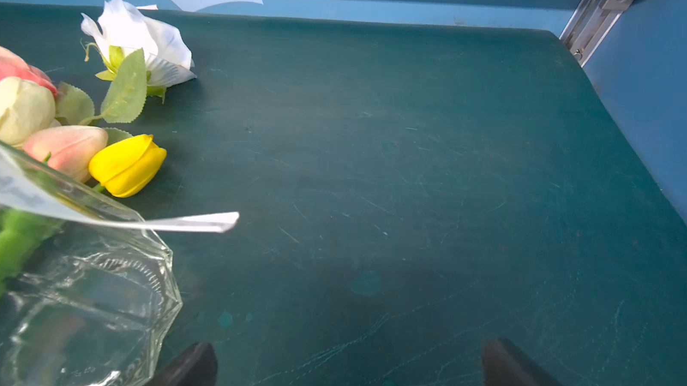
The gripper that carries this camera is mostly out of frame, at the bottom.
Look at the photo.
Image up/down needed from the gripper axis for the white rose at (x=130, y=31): up
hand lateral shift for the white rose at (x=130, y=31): 19 cm to the left
